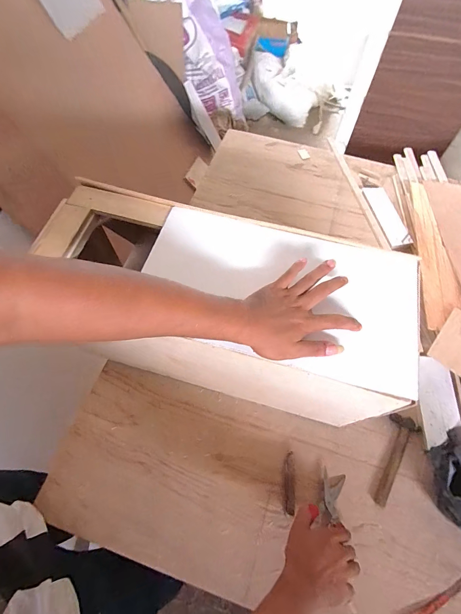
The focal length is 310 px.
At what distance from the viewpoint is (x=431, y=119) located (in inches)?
57.52

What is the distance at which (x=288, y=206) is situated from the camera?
0.940m

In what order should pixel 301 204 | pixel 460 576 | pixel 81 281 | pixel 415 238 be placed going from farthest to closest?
pixel 301 204 > pixel 415 238 > pixel 460 576 > pixel 81 281

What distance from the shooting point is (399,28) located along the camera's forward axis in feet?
3.855

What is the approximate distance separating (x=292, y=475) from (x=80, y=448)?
1.421ft

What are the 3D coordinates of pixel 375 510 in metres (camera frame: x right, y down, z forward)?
(0.282, 0.397, 0.603)

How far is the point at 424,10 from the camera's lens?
111.0cm

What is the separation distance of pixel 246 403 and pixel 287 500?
20.0 cm

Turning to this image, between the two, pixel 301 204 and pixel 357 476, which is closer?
pixel 357 476

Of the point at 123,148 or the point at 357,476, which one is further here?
the point at 123,148

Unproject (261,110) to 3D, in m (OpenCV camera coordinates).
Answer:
(0.226, -1.437, 2.261)

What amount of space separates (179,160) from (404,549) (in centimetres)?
197.2

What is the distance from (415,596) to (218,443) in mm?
426

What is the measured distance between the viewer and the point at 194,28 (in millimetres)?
1888

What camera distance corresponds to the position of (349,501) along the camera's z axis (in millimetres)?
605

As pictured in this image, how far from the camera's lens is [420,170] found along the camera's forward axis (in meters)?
1.004

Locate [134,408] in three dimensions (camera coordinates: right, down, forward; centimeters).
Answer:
(-20.7, 22.0, 67.1)

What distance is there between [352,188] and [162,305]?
34.60 inches

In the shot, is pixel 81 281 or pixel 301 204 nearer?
pixel 81 281

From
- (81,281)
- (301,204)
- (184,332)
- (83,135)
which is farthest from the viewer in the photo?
(83,135)

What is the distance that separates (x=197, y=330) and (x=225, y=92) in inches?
86.86

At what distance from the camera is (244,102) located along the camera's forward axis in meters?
2.181

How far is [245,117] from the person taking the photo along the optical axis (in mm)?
2176
